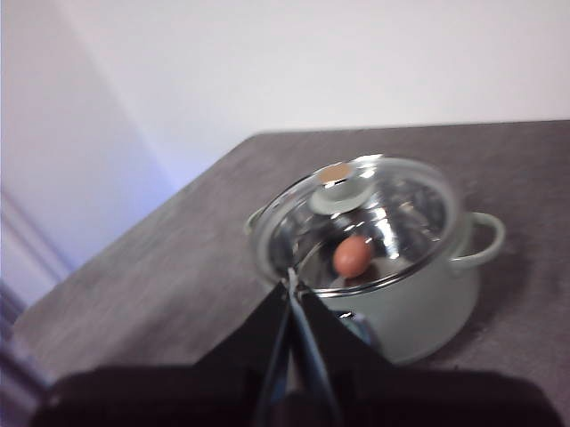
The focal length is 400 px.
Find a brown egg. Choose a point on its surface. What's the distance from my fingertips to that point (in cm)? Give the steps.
Where the fingertips would meet: pixel (291, 289), depth ≈ 13.4 cm
Brown egg: pixel (353, 253), depth ≈ 47.4 cm
Forward = object depth - fingertip depth = 47.4 - 13.4 = 34.0 cm
Right of the fingertips ≈ 7.2 cm
Down from the fingertips ≈ 2.4 cm
Straight-line distance = sqrt(forward^2 + right^2 + down^2) = sqrt(34.0^2 + 7.2^2 + 2.4^2) = 34.8 cm
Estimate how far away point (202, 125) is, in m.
1.29
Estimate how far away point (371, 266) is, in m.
0.50
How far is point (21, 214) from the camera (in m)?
1.33
